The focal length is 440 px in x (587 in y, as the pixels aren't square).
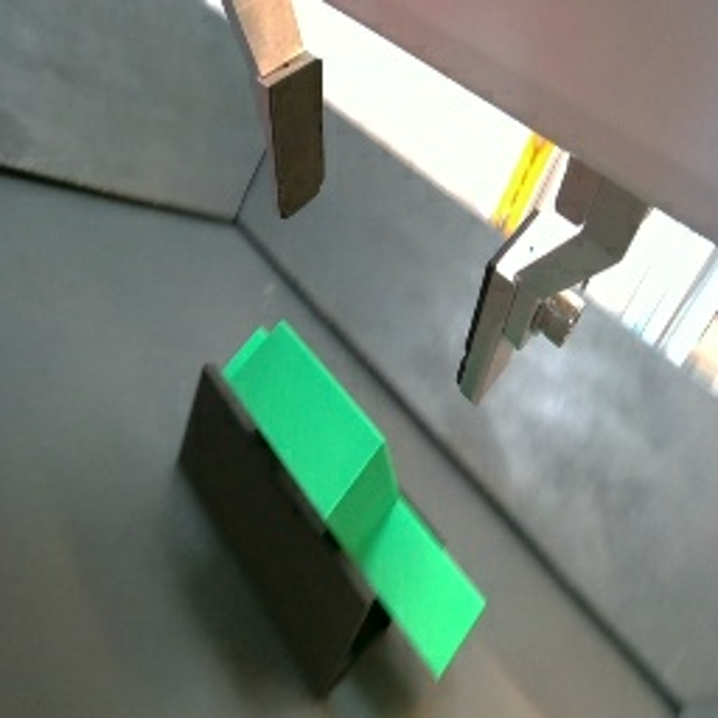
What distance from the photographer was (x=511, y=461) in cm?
38.2

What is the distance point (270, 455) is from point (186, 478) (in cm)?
6.4

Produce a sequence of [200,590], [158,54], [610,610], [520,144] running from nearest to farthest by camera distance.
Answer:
[200,590] → [610,610] → [158,54] → [520,144]

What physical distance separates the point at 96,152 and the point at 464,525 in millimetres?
413

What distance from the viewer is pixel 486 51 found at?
0.225 ft

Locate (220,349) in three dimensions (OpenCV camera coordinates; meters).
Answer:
(-0.101, -0.007, 0.339)

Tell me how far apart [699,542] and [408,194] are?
376mm

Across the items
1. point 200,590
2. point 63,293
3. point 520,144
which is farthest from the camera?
point 520,144

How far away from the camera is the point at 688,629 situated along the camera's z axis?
315 millimetres

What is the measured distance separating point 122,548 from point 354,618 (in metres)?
0.103

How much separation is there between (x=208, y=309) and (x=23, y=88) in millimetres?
209

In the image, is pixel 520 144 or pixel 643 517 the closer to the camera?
pixel 643 517

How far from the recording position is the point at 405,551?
7.67 inches

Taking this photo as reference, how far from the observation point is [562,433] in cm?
38.7

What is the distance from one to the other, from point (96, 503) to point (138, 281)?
0.607 feet

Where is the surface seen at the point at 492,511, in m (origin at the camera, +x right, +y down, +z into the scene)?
(0.120, 0.095, 0.371)

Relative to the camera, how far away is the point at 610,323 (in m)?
0.425

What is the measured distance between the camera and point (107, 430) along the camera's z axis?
0.230 metres

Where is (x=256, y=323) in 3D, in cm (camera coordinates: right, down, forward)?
(-8.5, -2.6, 39.8)

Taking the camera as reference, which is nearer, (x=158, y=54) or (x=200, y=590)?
(x=200, y=590)

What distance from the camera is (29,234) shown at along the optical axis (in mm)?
319

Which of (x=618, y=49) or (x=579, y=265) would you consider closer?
(x=618, y=49)

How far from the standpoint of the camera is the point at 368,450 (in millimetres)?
157
